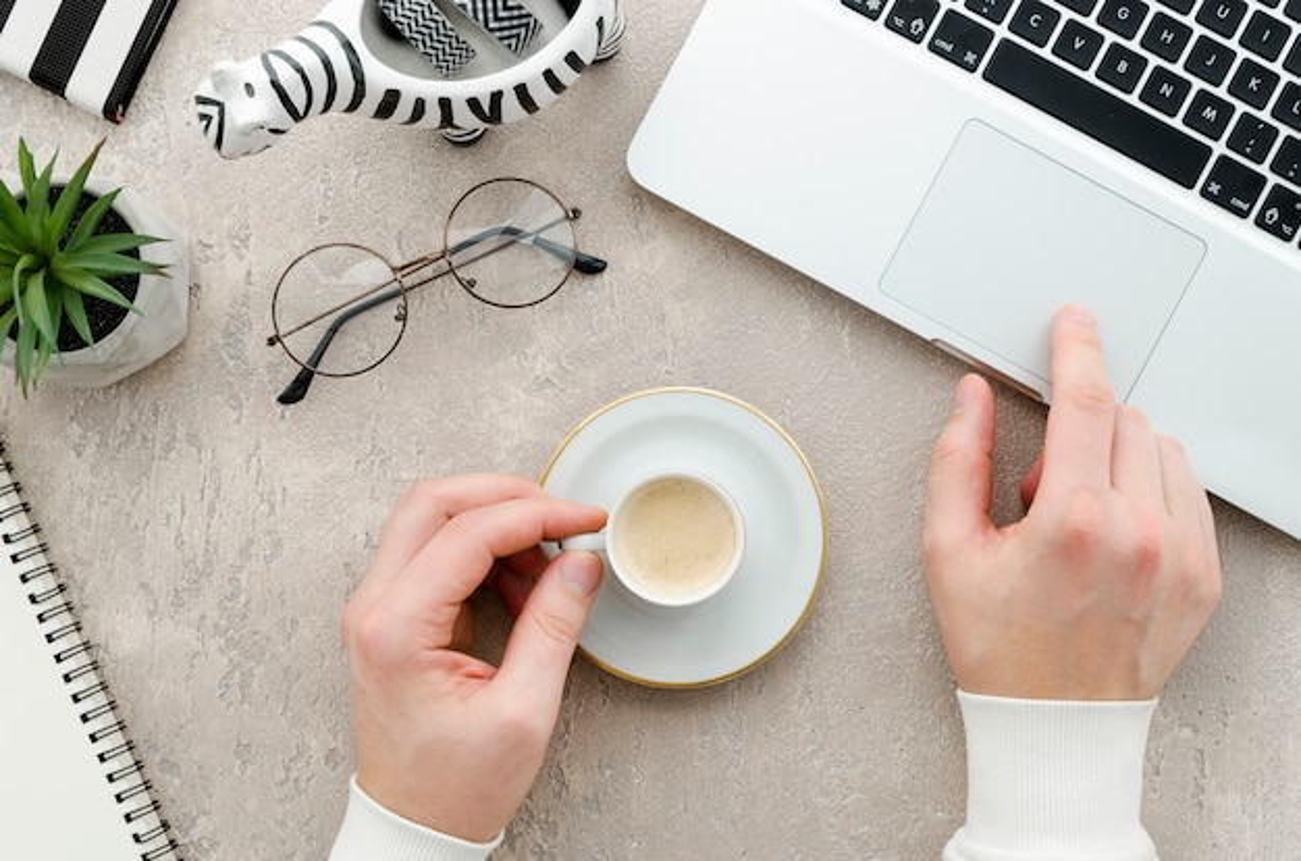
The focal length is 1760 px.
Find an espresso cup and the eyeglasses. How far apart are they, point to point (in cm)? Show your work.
Espresso cup: at (670, 539), depth: about 68.2 cm
Eyeglasses: at (375, 292), depth: about 72.0 cm
Difference across the image: about 15.5 cm
Depth difference = 72.0 - 68.2 = 3.8 cm
Total distance = sqrt(difference across the image^2 + depth difference^2) = sqrt(15.5^2 + 3.8^2) = 16.0 cm
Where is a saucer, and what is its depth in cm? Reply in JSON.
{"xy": [759, 504], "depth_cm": 69.8}
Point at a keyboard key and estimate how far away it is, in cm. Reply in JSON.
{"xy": [1098, 113], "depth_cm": 67.2}
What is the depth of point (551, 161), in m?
0.721
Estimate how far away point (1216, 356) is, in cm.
67.6
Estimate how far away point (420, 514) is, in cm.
66.8
